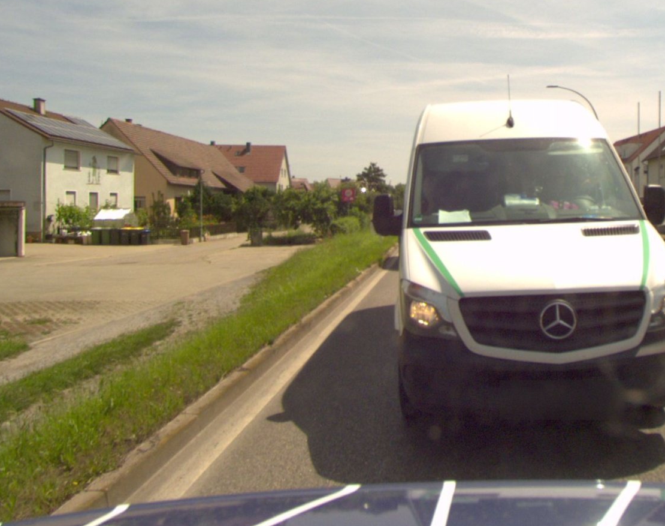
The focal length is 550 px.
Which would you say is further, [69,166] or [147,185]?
[147,185]

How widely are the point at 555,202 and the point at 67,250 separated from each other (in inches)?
1327

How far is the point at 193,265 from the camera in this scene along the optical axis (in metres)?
23.4

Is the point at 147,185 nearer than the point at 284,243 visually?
No

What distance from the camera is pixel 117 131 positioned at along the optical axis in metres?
54.5

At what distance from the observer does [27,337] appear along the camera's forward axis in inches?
422

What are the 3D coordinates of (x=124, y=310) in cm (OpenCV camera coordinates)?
(-413, 93, 1298)

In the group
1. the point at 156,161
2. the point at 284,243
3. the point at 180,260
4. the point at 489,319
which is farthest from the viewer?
the point at 156,161

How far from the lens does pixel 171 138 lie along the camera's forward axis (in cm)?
6384

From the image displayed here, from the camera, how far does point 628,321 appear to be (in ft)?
9.44

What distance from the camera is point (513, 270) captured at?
3.34 meters

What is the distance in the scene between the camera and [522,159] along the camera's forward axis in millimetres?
4160

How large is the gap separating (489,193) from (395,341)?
2314 millimetres

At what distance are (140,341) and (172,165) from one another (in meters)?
49.4

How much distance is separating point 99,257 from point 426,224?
1102 inches

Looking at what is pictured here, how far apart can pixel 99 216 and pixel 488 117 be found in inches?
1539

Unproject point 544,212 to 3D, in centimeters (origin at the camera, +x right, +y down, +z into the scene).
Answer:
(202, -46, 480)

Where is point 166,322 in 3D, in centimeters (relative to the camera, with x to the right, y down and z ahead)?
(-281, 103, 1104)

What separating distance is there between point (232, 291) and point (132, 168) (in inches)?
1433

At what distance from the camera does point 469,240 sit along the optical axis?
12.5 ft

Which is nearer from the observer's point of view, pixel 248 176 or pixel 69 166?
pixel 69 166

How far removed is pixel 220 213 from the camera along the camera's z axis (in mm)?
53051

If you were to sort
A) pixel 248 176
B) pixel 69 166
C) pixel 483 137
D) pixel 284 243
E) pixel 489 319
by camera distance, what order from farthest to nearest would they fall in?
1. pixel 248 176
2. pixel 69 166
3. pixel 284 243
4. pixel 483 137
5. pixel 489 319
